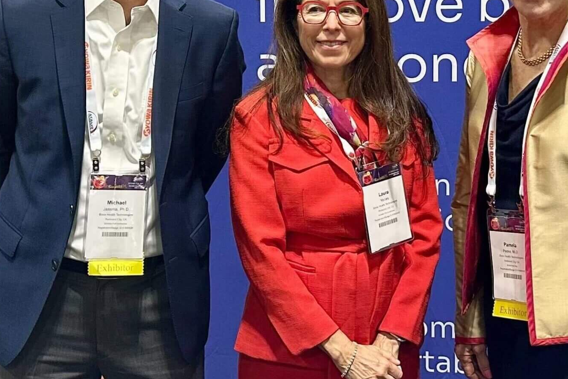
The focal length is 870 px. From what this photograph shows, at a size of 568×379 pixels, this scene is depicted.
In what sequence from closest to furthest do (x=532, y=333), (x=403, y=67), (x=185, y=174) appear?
(x=532, y=333)
(x=185, y=174)
(x=403, y=67)

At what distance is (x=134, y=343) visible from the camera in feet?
6.84

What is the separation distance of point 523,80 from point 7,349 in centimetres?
130

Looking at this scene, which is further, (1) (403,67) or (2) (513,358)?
(1) (403,67)

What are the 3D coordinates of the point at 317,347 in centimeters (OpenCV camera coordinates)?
(7, 33, 185)

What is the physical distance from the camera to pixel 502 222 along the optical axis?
1.77 m

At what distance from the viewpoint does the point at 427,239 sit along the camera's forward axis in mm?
1924

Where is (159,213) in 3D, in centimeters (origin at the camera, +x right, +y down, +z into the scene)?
(-27, 5, 198)

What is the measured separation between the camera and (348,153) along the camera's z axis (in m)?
1.83

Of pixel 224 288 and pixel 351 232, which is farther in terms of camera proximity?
pixel 224 288

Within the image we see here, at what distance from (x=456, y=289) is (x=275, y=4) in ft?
2.55

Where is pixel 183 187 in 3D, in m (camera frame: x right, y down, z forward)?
(-0.23, -0.01, 2.02)

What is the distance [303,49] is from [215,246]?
1.12 m

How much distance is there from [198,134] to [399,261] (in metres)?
0.56

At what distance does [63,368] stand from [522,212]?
1119 millimetres

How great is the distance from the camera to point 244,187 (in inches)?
73.1

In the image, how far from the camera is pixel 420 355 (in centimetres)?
268

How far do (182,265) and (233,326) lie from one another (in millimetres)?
888

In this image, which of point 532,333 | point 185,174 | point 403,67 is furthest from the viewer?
point 403,67

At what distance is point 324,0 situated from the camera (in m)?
1.83

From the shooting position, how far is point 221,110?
210 cm

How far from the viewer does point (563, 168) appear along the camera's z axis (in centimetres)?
165
